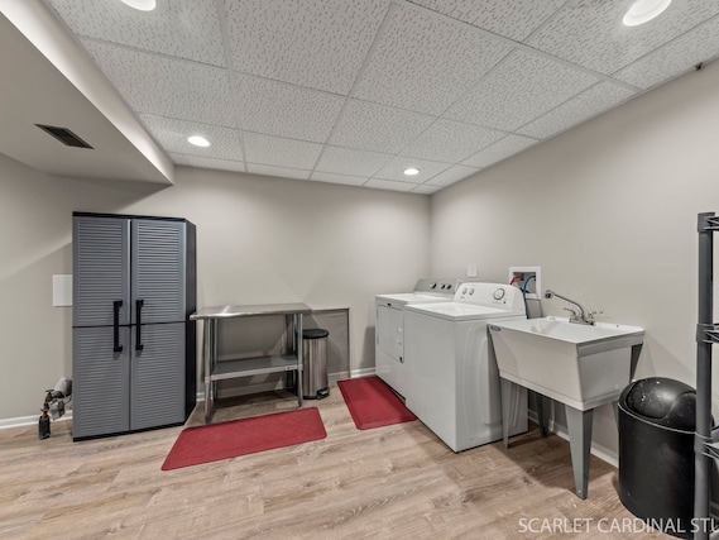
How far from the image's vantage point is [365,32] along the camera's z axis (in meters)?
1.28

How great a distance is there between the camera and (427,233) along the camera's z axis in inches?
156

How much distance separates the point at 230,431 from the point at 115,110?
2408 mm

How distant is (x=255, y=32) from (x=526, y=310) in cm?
255

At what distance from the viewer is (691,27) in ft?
3.88

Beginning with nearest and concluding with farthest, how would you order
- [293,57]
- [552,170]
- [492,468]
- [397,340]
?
[293,57]
[492,468]
[552,170]
[397,340]

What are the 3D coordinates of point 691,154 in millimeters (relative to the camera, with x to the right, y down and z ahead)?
(1837, -634, 1461)

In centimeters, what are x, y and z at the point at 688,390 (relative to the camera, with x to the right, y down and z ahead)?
(171, 62, 138)

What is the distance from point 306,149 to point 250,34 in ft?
4.05

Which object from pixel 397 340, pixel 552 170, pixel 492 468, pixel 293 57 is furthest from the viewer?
pixel 397 340

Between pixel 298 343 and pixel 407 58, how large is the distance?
8.04 ft

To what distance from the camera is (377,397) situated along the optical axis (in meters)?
2.94

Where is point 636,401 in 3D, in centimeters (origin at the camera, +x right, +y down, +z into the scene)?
(151, 71, 146)

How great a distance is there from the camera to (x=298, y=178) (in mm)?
3375

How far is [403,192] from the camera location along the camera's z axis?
12.6ft

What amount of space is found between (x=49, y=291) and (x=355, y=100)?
3084 mm

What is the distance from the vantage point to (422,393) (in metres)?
2.35

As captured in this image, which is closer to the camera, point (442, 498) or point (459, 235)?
point (442, 498)

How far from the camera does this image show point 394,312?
2926 mm

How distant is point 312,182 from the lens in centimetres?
345

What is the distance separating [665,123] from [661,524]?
7.07 feet

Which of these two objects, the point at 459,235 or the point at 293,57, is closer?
the point at 293,57

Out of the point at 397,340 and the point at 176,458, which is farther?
the point at 397,340
